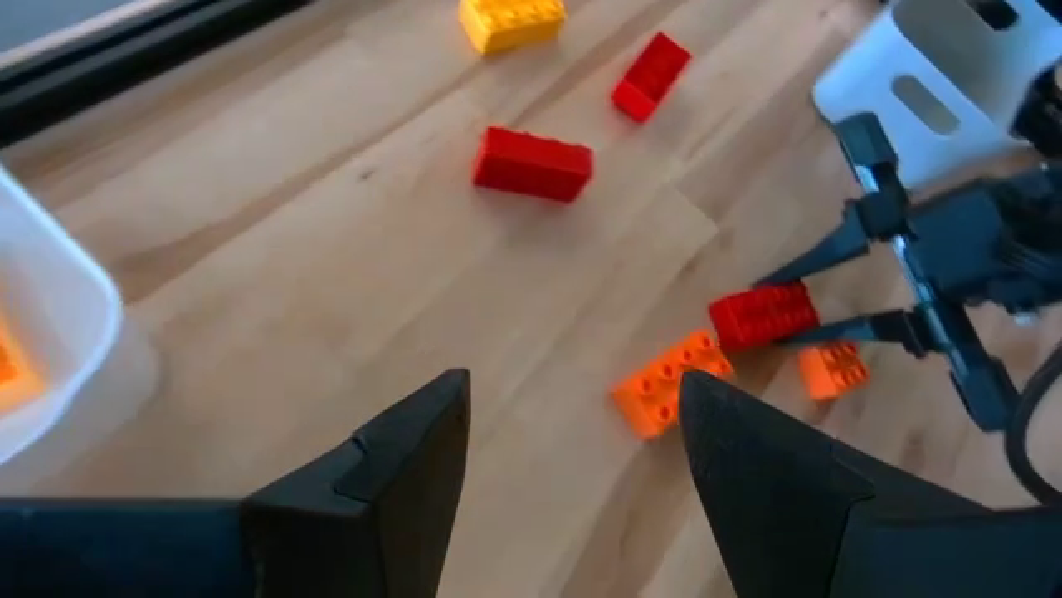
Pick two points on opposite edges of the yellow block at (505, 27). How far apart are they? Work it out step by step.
True span ≈ 6.4 cm
Endpoints: (465, 27), (560, 27)
Span in the image = 560 − 465 = 95 px
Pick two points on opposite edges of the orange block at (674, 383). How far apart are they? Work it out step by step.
True span ≈ 6.6 cm
Endpoints: (627, 418), (720, 351)
Span in the image = √((720 − 627)² + (418 − 351)²) = 115 px
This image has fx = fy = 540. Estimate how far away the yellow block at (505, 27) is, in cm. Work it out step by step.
Distance from the camera = focal length × true span / span in the image = 540 × 6.4 / 95 = 36.4 cm
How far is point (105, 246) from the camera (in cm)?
24.2
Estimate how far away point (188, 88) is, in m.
0.28
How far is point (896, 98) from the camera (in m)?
0.39
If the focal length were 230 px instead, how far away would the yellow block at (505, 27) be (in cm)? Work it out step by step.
Distance from the camera = focal length × true span / span in the image = 230 × 6.4 / 95 = 15.5 cm
